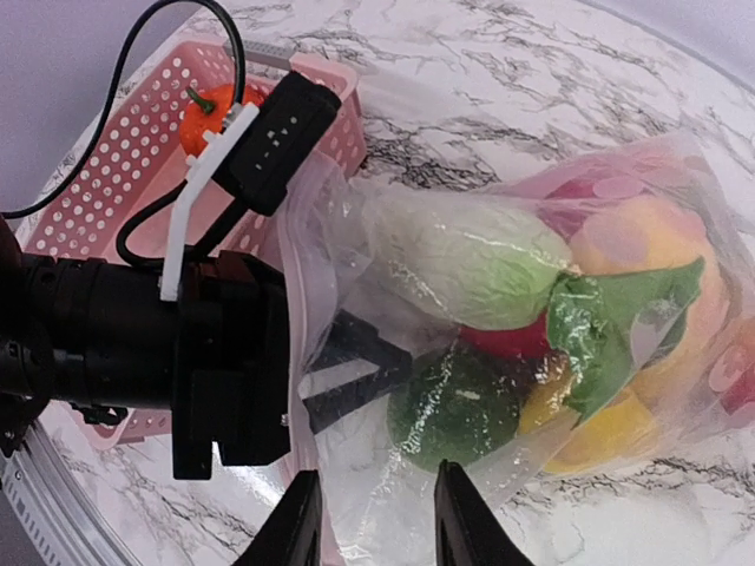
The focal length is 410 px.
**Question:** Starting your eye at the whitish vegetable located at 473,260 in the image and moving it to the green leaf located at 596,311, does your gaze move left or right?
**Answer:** right

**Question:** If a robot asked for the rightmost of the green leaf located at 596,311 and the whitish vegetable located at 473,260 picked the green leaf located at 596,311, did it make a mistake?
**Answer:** no

